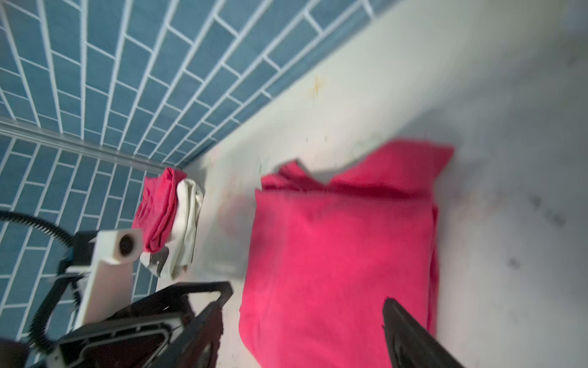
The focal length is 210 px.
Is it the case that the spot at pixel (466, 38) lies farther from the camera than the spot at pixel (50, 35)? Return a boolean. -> false
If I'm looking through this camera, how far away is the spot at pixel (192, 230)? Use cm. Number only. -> 49.6
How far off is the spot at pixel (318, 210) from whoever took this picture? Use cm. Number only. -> 18.9
